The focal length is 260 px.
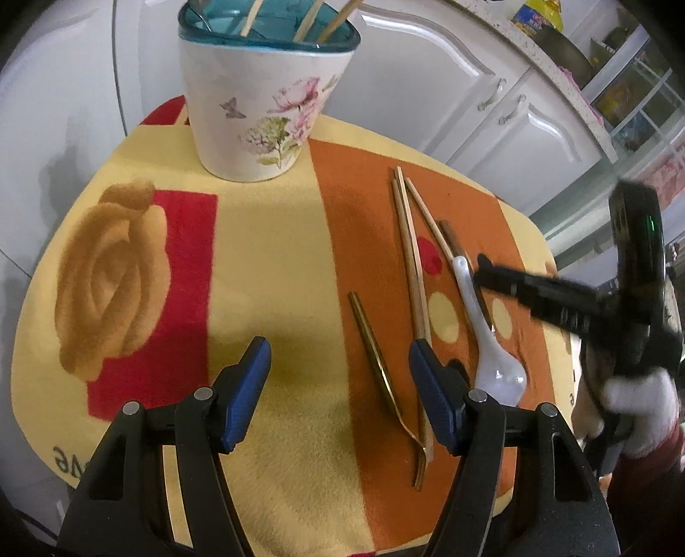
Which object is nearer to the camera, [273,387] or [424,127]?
[273,387]

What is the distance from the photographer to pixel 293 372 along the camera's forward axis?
0.14 metres

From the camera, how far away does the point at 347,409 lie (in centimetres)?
14.4

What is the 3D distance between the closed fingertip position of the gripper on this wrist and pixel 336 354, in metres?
0.03

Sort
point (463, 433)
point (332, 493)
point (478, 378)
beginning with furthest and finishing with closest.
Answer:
point (478, 378) → point (332, 493) → point (463, 433)

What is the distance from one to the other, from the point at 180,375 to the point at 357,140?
10.45 inches

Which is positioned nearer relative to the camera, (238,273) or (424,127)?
(238,273)

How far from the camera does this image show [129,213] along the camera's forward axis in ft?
0.47

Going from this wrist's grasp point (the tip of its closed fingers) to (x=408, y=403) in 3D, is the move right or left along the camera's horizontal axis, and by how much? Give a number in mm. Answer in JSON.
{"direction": "right", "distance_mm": 47}

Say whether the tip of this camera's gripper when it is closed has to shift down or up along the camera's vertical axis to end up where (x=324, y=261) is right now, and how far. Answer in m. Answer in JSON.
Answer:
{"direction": "up", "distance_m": 0.048}

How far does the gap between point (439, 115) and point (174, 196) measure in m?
0.58

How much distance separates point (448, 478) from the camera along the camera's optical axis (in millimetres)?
140

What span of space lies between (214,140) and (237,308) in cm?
11.2

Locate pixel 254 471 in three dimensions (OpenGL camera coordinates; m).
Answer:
(-0.046, -0.105, -0.111)

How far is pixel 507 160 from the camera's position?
570 mm

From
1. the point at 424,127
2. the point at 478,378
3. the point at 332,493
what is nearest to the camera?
the point at 332,493

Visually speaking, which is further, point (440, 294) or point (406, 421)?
point (440, 294)

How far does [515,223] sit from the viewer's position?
1.019ft

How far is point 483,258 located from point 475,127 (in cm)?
46.8

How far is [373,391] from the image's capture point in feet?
0.51

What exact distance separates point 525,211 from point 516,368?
33.23 inches

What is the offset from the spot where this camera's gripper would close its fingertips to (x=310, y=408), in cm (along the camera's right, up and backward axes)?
(-1.6, -3.8, -0.7)

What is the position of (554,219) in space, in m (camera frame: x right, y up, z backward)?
(0.793, 0.223, -0.710)

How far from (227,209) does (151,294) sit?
80 millimetres

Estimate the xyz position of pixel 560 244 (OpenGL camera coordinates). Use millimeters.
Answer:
(855, 137, -746)

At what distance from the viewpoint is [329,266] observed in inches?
7.09

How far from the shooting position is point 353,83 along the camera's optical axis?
0.44m
